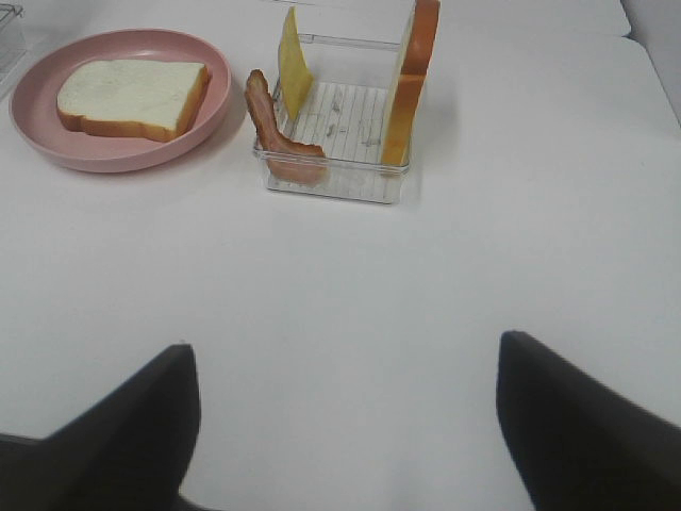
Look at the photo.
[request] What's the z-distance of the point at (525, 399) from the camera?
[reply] 10.6 cm
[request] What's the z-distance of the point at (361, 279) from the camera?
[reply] 41.5 cm
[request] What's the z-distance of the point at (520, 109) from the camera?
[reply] 55.5 cm
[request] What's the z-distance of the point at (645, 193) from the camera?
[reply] 48.3 cm
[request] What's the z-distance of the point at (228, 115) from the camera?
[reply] 53.8 cm
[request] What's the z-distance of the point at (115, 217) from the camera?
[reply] 44.7 cm
